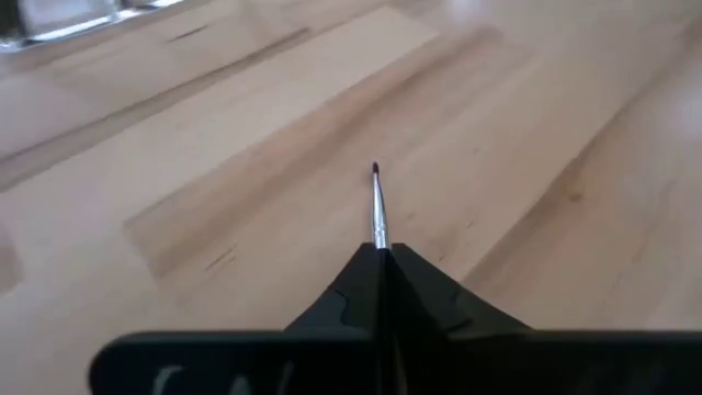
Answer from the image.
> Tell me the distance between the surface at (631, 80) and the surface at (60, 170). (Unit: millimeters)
255 mm.
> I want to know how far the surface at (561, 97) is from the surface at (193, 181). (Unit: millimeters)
166 mm.
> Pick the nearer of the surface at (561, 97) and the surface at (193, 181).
The surface at (193, 181).
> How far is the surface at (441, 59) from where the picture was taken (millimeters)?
176 mm.
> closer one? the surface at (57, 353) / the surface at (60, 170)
The surface at (57, 353).
